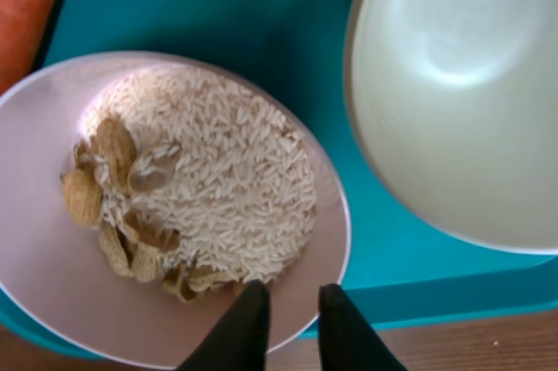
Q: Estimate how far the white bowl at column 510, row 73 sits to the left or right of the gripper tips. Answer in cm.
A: 7.3 centimeters to the right
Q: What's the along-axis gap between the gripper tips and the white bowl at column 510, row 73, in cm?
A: 5.9 centimeters
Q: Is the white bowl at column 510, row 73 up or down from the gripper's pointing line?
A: up
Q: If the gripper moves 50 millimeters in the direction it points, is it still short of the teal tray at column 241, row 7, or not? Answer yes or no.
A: yes
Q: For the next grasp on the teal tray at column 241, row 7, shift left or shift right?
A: left
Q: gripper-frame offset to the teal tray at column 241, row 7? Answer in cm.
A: 1.8 centimeters to the left, 6.1 centimeters up, 7.6 centimeters forward
